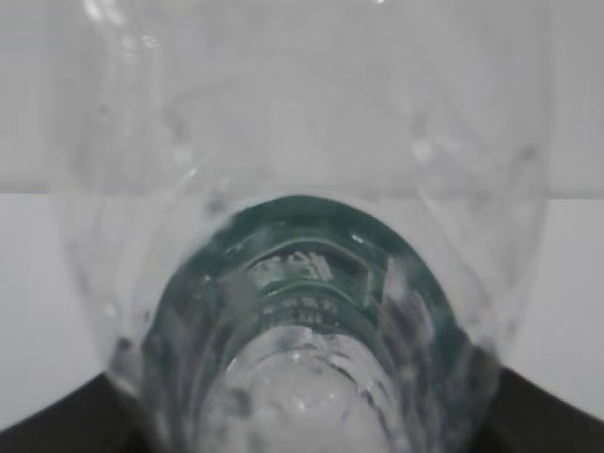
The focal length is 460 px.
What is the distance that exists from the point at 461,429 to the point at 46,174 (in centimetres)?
53.1

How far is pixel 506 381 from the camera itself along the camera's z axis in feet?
0.255

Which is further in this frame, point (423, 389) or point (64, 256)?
point (64, 256)

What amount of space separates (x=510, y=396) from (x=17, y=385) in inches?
12.16

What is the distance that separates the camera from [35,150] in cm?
49.0

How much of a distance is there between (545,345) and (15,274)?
0.405 m

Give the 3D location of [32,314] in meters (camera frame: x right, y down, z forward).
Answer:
(-0.199, 0.077, 0.341)

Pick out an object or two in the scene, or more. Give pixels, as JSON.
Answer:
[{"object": "bottle", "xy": [302, 284]}]

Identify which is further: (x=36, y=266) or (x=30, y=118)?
(x=30, y=118)

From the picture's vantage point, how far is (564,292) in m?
0.358

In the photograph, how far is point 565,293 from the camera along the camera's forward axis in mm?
356

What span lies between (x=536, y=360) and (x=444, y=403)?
0.846ft

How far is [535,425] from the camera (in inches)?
2.52

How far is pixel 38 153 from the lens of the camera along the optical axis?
49.1 cm

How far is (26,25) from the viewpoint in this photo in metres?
0.423

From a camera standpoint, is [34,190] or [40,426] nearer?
[40,426]

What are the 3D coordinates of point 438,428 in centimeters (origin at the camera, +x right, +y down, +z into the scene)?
(2.4, 4.0, 8.5)

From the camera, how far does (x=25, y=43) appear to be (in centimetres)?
43.2
